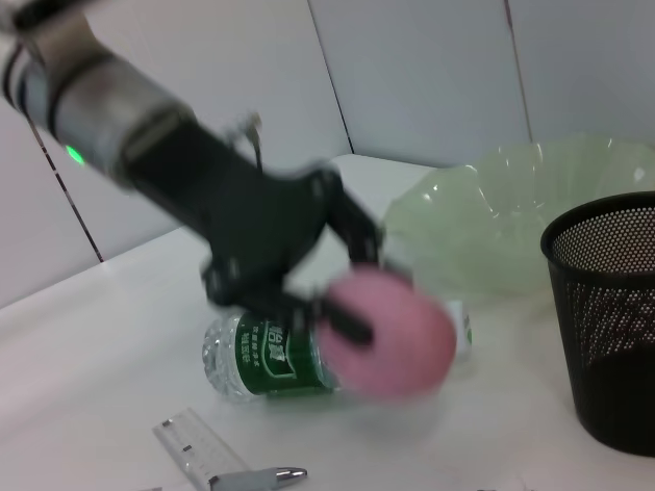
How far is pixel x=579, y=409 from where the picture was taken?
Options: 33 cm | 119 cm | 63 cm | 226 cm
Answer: 33 cm
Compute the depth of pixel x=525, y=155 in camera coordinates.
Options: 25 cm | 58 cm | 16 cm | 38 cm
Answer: 58 cm
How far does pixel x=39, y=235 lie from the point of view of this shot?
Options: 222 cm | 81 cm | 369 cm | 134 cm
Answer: 81 cm
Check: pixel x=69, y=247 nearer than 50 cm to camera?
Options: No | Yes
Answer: No
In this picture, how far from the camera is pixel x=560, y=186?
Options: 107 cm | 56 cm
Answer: 56 cm
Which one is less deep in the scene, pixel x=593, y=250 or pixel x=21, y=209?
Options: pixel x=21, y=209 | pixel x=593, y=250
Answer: pixel x=593, y=250
